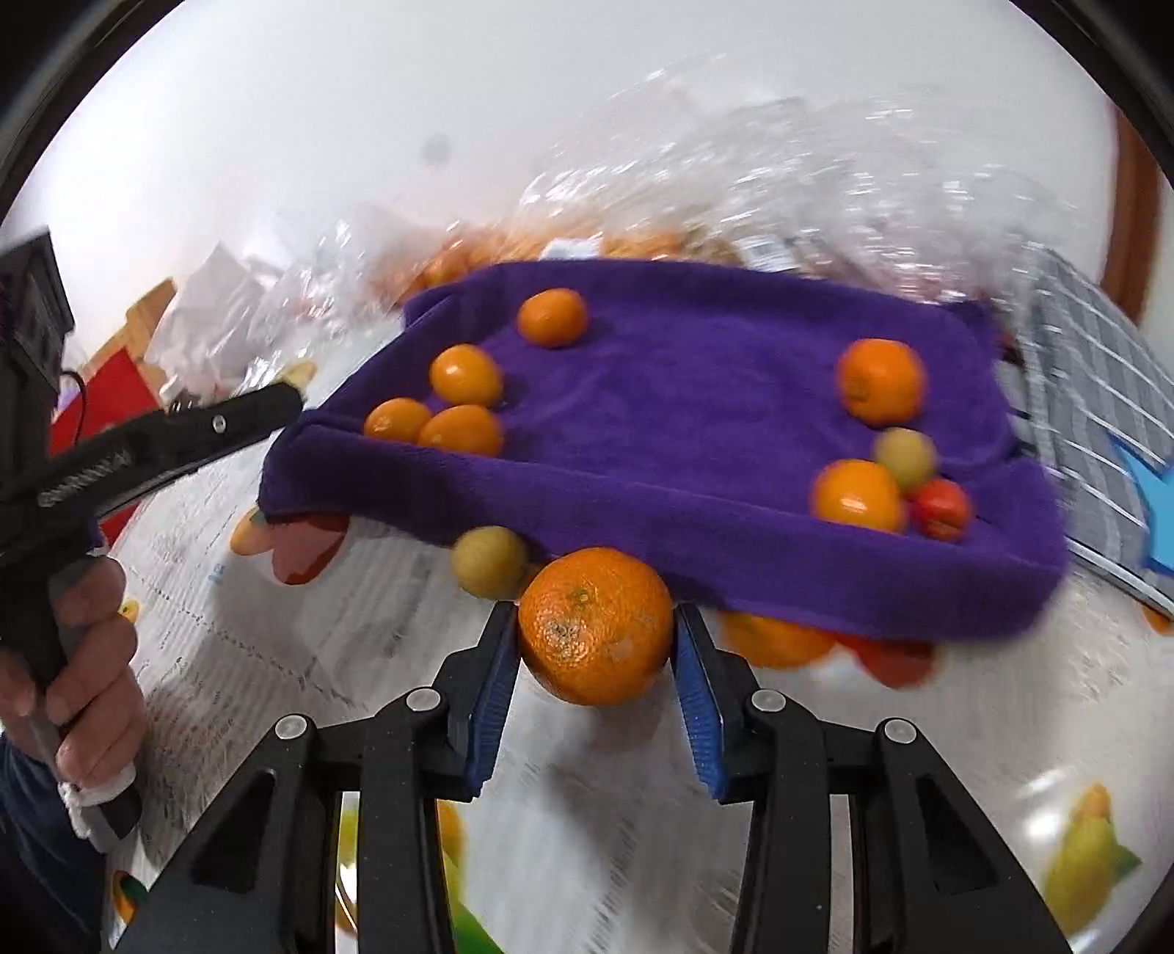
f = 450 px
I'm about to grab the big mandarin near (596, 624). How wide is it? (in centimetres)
About 3.7 centimetres.
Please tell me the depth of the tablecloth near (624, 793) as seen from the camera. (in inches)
4.2 inches from the camera.
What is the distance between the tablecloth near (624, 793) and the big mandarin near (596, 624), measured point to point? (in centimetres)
About 5.6 centimetres apart.
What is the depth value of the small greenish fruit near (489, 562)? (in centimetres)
The small greenish fruit near (489, 562) sits about 14.4 centimetres away.
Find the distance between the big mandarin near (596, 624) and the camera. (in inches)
Roughly 3.9 inches.
